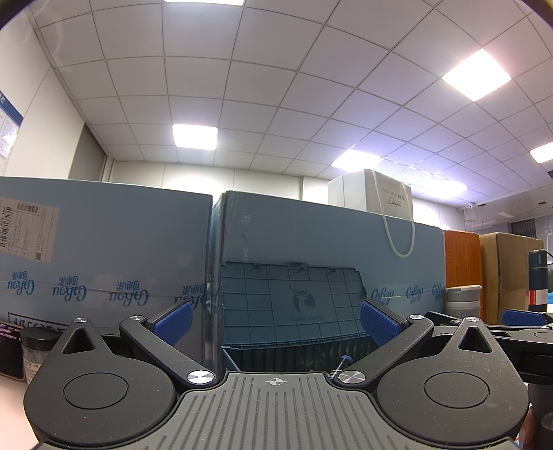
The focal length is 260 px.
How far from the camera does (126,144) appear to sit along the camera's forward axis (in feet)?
10.238

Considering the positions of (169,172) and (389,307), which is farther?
(169,172)

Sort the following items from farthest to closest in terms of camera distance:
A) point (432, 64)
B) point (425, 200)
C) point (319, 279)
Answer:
point (425, 200)
point (432, 64)
point (319, 279)

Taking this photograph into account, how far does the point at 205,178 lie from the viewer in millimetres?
3948

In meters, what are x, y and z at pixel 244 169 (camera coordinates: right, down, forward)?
(-0.555, -1.151, 4.140)

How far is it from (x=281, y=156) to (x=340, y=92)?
159.8 cm

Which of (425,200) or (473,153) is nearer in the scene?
(473,153)

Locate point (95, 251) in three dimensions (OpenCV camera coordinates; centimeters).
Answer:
(-22.8, 1.5, 26.4)

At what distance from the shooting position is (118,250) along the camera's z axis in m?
0.277

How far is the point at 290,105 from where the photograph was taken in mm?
2468

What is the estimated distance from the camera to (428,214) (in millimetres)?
4935

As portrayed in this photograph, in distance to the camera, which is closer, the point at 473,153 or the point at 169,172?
the point at 473,153

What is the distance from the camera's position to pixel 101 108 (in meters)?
2.198

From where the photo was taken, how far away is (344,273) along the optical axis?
0.355 meters

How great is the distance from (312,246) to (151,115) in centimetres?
303.4

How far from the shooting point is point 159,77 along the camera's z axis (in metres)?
1.915

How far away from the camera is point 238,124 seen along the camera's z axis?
9.400ft

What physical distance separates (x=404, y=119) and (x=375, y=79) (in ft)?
2.575

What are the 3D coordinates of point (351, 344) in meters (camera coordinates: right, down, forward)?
(0.093, 0.132, 0.298)

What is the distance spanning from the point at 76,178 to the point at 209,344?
3.434 m

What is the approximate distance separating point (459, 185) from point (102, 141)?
242.07 inches

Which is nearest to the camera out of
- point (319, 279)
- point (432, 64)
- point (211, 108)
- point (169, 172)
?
point (319, 279)

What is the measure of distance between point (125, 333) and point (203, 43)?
2.251m
